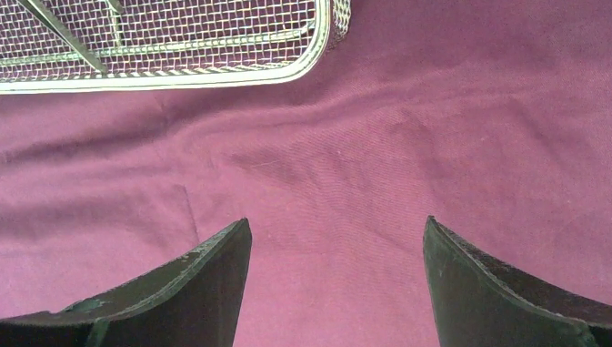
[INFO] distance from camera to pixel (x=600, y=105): 18.7 cm.
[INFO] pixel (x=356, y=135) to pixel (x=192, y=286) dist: 16.5 cm.
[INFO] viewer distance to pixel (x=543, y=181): 20.7 cm.
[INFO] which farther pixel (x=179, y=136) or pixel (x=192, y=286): Pixel (x=179, y=136).
